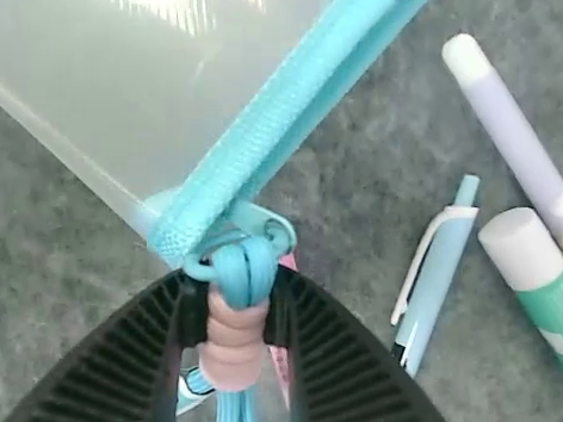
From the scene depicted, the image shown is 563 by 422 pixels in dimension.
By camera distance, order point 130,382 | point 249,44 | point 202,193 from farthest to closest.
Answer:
point 249,44, point 202,193, point 130,382

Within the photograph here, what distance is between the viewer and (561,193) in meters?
0.187

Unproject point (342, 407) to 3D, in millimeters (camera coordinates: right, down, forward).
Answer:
(10, 32, 89)

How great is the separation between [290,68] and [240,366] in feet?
0.234

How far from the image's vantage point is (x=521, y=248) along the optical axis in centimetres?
18.2

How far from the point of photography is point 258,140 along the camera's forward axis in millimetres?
117

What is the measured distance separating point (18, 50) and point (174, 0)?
2.12 inches

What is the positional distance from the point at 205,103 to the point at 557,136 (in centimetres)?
12.4

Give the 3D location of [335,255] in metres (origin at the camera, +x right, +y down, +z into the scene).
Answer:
(0.019, 0.016, 0.192)

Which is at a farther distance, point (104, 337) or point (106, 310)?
point (106, 310)

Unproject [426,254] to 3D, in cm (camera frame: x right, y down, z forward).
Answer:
(5.2, 1.6, 19.4)

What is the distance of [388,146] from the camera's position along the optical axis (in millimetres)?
187

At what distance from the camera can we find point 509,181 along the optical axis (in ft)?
0.635

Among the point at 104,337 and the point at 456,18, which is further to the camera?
the point at 456,18

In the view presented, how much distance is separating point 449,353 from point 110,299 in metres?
0.125

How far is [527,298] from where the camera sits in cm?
18.9

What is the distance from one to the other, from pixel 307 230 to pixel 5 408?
0.125 metres

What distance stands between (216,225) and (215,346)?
28 mm

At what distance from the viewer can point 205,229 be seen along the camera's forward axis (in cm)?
12.3

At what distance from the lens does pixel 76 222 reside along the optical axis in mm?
183

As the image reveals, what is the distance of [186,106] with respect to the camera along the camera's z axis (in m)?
0.172

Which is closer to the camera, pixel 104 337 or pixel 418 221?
pixel 104 337

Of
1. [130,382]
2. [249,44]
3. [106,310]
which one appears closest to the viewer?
[130,382]
